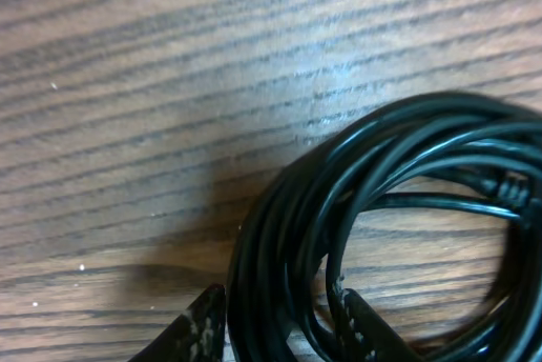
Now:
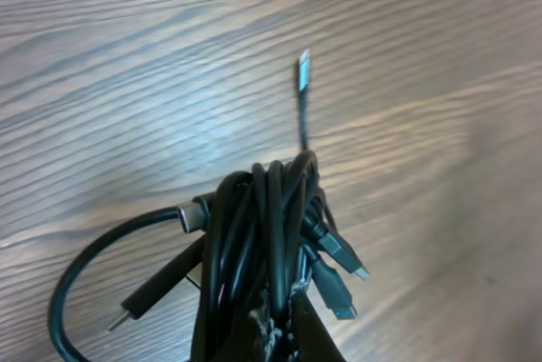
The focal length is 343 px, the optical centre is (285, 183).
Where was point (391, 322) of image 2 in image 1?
out of view
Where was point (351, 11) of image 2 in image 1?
out of view
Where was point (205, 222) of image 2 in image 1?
on the gripper
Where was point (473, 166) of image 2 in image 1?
out of view
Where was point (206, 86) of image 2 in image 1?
[528, 22]
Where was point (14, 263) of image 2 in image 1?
[88, 305]
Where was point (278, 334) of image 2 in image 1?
on the gripper
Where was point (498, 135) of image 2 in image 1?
out of view
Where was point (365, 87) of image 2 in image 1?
out of view
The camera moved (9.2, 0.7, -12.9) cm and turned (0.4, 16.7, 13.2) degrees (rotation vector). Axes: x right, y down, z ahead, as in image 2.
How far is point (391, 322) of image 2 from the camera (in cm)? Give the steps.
Match in image 1: out of view, so can't triangulate
Depth ≈ 32.0 cm
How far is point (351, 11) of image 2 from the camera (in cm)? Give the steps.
Match in image 1: out of view, so can't triangulate
Depth ≈ 30.2 cm
